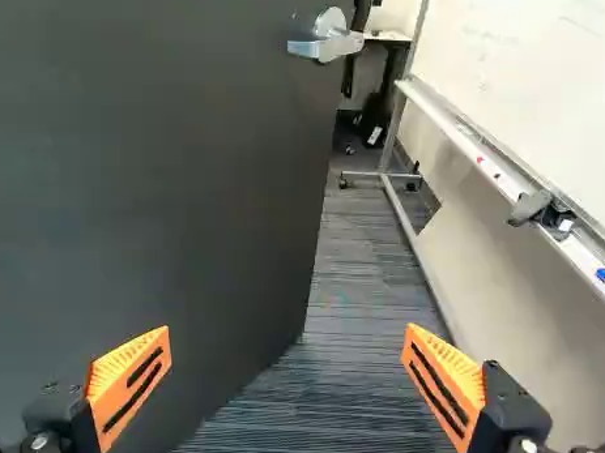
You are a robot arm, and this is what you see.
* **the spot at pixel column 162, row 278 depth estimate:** 56.5 centimetres
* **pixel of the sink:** not in view
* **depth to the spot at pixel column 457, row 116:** 131.2 centimetres
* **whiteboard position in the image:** column 528, row 39
